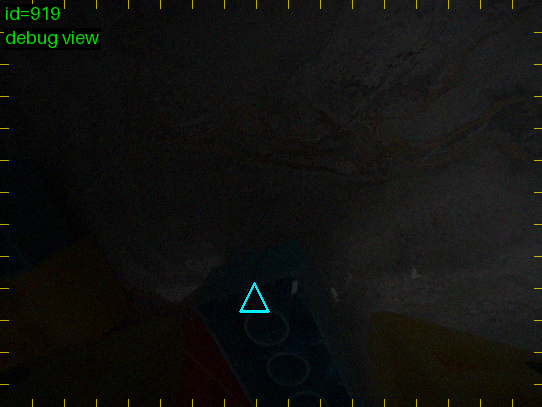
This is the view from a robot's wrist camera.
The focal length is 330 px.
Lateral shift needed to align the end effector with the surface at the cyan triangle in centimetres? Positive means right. -0.6
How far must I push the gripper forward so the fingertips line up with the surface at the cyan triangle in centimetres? 0.6
